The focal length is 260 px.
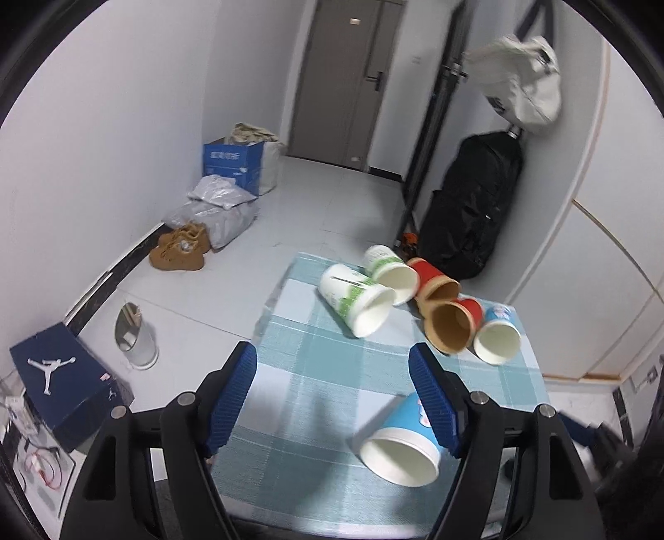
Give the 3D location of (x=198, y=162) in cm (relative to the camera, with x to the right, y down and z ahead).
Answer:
(-69.9, -63.6, 111.5)

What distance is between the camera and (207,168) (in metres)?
1.17

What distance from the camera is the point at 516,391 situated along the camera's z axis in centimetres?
27.0

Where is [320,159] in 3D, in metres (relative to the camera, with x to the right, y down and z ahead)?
(-0.113, -1.262, 2.411)

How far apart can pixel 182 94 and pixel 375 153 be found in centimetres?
194.5

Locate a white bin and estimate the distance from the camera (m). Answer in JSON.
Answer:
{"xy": [139, 341], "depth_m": 0.514}

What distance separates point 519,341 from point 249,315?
764 millimetres

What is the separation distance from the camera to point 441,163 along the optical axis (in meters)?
1.10

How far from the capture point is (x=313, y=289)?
0.36 metres

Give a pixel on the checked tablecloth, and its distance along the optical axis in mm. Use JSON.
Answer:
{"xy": [316, 386], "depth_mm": 246}

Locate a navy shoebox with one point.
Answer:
(62, 378)

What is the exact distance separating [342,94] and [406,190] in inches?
44.00

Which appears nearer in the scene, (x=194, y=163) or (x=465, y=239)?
(x=465, y=239)

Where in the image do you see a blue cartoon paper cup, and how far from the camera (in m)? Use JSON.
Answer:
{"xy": [405, 443], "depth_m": 0.155}

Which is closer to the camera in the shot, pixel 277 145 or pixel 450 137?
pixel 450 137

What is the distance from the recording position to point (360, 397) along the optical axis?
246 mm

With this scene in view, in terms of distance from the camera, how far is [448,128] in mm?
1039

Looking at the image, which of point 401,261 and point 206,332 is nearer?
point 401,261

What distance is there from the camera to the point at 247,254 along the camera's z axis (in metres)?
1.06

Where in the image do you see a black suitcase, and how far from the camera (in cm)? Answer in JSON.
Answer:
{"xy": [473, 208], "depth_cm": 51.7}

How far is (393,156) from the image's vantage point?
2.28 metres

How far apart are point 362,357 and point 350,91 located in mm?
2490
